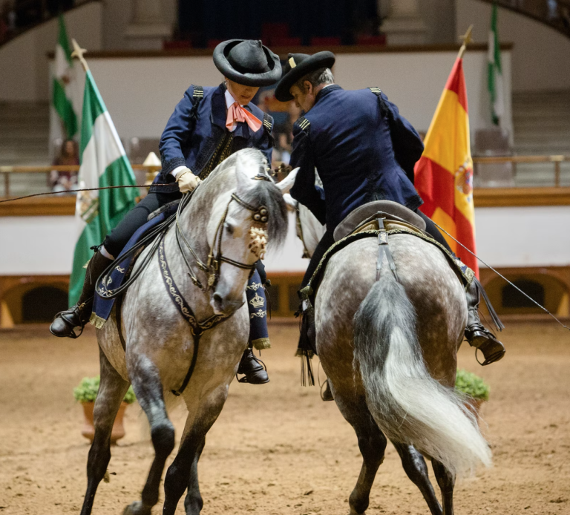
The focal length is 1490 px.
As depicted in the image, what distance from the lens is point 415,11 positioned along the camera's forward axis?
35.4 meters

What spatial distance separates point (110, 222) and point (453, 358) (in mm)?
7919

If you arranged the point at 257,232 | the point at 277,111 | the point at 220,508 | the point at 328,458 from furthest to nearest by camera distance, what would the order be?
the point at 277,111 → the point at 328,458 → the point at 220,508 → the point at 257,232

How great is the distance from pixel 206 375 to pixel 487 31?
29.3 metres

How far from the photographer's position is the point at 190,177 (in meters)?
7.46

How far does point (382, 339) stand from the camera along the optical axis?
20.9ft

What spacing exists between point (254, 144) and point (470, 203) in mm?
5029

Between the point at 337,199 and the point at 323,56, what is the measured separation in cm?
77

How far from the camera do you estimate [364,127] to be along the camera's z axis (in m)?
7.82

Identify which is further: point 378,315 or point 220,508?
point 220,508

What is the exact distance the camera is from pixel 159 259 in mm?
7312

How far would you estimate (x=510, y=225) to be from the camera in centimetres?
2461

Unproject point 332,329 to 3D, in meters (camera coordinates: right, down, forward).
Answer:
(0.23, 0.35, 7.17)

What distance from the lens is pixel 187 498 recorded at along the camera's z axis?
26.8ft

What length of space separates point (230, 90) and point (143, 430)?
7.61 feet

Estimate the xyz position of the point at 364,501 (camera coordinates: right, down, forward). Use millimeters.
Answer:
(444, 1357, 8289)

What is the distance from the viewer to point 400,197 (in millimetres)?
7934

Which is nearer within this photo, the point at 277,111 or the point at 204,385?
the point at 204,385

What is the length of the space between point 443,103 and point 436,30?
23.4 metres

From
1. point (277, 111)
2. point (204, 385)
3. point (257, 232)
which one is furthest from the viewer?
point (277, 111)

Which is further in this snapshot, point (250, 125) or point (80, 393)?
point (80, 393)

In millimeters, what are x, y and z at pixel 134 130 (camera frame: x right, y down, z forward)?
(-3207, -2716, 31781)

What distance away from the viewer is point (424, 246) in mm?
7070
